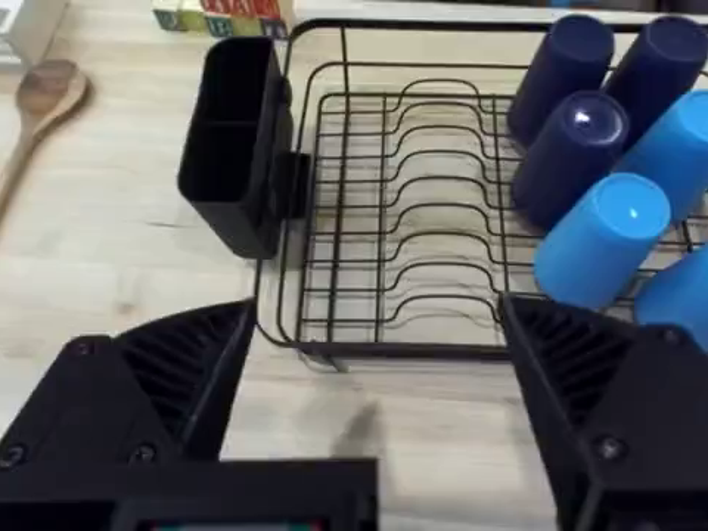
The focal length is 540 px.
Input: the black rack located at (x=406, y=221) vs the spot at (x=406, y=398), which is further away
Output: the black rack located at (x=406, y=221)
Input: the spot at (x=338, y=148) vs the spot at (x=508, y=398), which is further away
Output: the spot at (x=338, y=148)
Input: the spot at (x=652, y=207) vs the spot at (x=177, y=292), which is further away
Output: the spot at (x=177, y=292)
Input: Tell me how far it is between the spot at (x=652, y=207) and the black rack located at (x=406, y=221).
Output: 21.0cm
